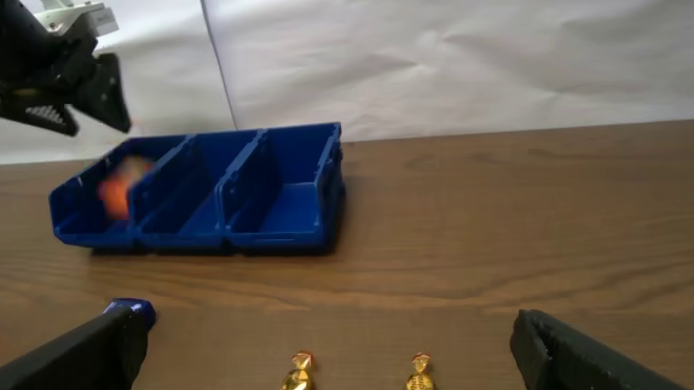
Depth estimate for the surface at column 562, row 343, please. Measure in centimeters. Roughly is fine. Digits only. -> 8
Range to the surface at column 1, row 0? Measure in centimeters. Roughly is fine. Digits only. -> 29
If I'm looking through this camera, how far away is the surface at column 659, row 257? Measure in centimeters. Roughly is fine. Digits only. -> 34
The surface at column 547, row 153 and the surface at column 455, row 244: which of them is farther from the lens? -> surface at column 547, row 153
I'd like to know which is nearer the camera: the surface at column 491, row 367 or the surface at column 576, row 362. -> surface at column 576, row 362
